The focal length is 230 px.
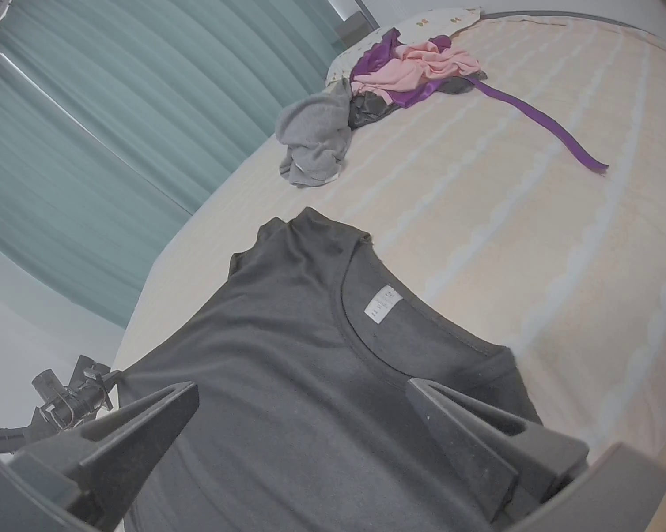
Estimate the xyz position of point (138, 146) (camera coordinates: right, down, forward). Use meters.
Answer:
(-1.238, -0.813, 1.064)

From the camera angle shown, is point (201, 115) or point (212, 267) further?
point (201, 115)

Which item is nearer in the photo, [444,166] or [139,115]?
[444,166]

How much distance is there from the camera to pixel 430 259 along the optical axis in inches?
7.83

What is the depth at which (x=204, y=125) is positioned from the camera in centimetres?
118.5

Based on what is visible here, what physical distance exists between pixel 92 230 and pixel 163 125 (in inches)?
41.08

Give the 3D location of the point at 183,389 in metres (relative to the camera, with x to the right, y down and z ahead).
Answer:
(-0.059, 0.050, 0.072)

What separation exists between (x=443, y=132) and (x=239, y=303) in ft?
1.249

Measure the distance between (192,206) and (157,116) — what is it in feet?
2.237

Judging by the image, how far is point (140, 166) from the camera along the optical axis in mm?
1138

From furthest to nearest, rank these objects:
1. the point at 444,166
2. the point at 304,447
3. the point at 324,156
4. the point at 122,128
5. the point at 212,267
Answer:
the point at 122,128 → the point at 212,267 → the point at 324,156 → the point at 444,166 → the point at 304,447

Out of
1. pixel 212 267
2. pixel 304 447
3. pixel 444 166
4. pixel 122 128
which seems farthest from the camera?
pixel 122 128

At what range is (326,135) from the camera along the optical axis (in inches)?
15.21

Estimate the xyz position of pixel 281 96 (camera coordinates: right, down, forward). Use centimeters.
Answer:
(-30.3, -111.2, 126.8)

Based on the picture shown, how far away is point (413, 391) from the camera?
8.9 cm

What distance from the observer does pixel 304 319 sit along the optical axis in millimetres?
229

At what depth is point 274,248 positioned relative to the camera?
12.52 inches

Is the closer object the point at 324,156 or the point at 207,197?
the point at 324,156

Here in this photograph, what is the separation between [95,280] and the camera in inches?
56.14

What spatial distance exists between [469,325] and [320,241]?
0.185 meters

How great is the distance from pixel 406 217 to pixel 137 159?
1.751 m

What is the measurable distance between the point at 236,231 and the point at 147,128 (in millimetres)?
1342

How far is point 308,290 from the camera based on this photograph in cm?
24.9
